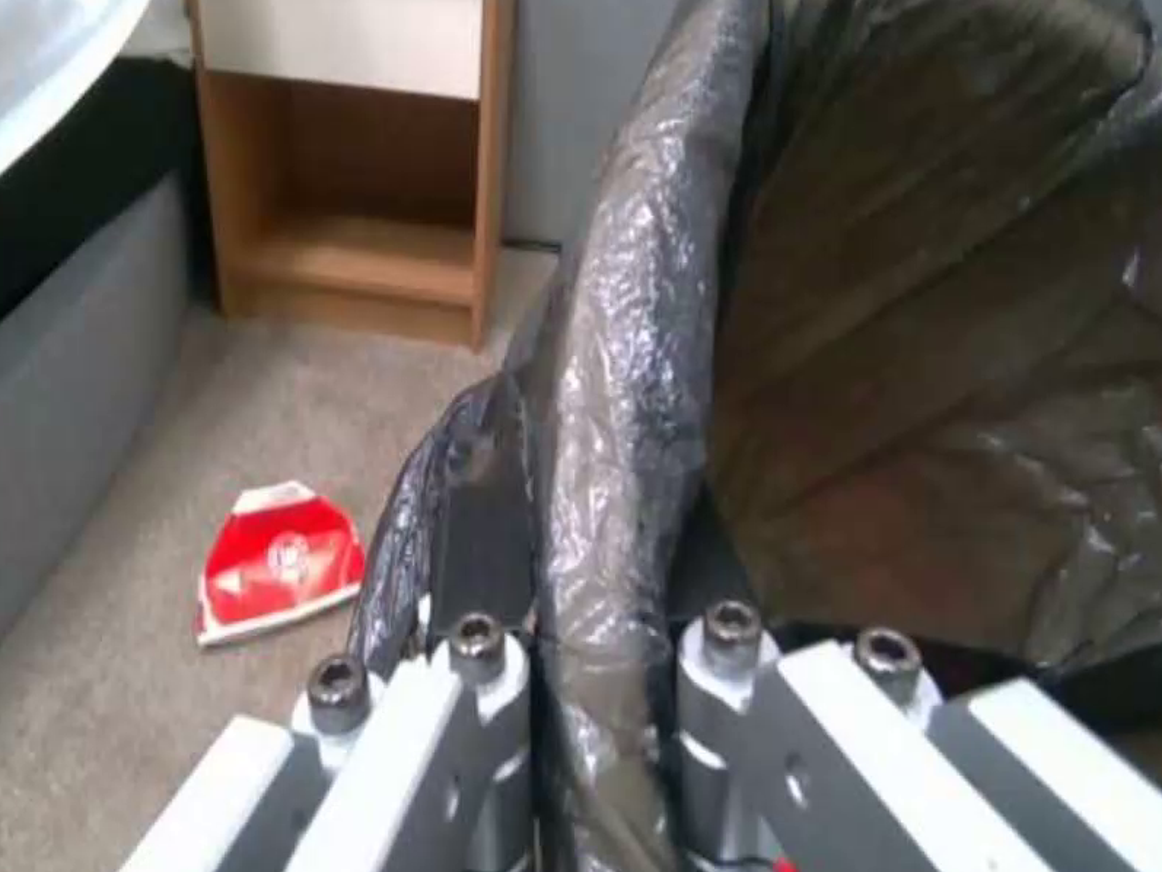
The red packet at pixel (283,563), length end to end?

146mm

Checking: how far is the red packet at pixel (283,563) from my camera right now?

683mm

